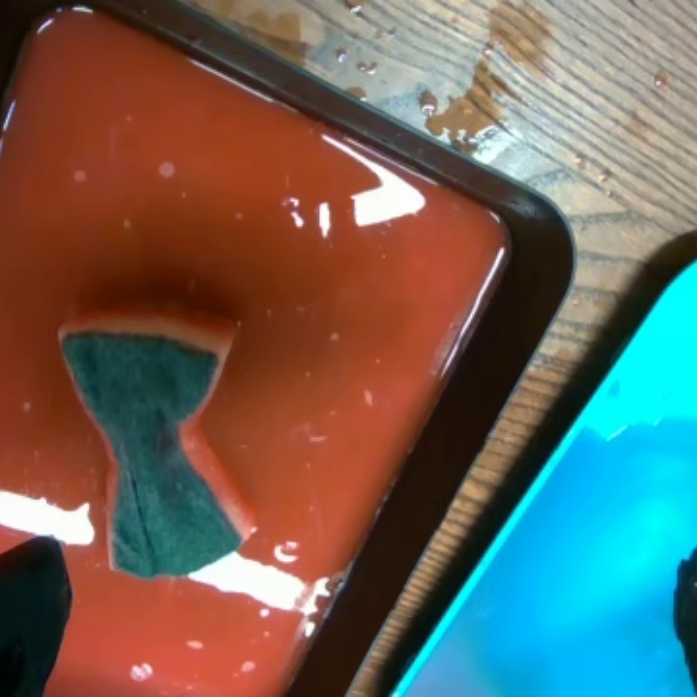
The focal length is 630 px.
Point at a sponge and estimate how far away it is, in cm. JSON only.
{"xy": [146, 357], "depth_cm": 19.3}
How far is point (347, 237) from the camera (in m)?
0.221
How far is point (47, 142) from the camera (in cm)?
19.4
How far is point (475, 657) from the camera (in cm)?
29.2
